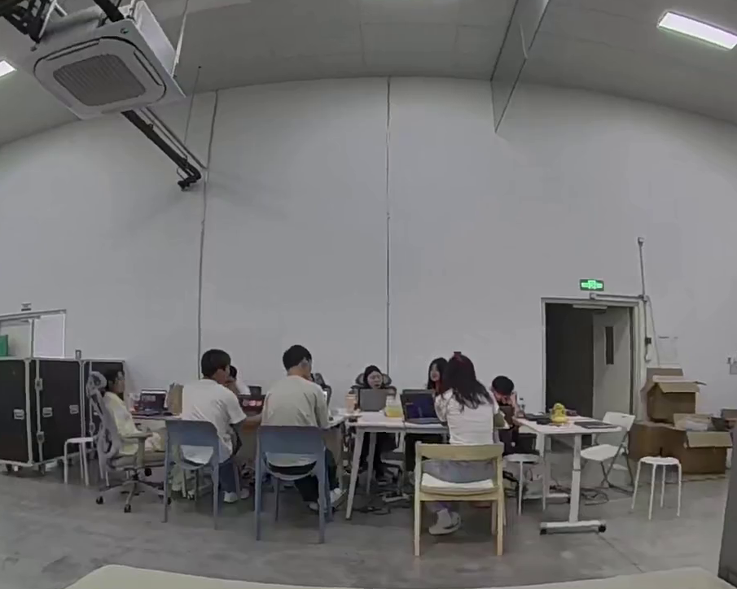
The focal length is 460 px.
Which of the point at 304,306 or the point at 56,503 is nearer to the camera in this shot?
the point at 56,503

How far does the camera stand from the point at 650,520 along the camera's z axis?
285.2 cm

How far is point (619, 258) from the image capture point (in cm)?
610.2

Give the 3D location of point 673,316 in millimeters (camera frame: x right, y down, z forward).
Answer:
(4499, 159, 5932)

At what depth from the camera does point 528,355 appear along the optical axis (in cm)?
592.0

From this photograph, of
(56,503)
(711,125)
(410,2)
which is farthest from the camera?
(711,125)

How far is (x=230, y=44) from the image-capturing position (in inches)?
226.44

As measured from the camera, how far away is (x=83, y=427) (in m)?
4.884

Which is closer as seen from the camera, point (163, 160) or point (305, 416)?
point (305, 416)

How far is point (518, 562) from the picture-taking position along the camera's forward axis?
2325 millimetres

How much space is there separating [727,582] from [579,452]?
1.928 meters

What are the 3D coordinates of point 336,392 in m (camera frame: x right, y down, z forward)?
(-0.421, 1.273, 5.942)

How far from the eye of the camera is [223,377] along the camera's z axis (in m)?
3.404

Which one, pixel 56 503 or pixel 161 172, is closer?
pixel 56 503

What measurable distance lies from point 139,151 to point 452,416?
650.6cm

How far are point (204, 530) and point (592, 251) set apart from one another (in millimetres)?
5918

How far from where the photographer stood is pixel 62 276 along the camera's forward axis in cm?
644.7

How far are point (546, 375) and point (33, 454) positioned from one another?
6.364 m

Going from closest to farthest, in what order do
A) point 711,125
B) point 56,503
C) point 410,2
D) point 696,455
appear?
point 56,503, point 696,455, point 410,2, point 711,125

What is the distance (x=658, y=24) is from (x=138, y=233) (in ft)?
25.477

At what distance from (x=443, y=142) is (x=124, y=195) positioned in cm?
485.4

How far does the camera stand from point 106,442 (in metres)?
3.455

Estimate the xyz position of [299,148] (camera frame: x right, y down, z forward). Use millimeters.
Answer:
(-997, -2141, 6549)
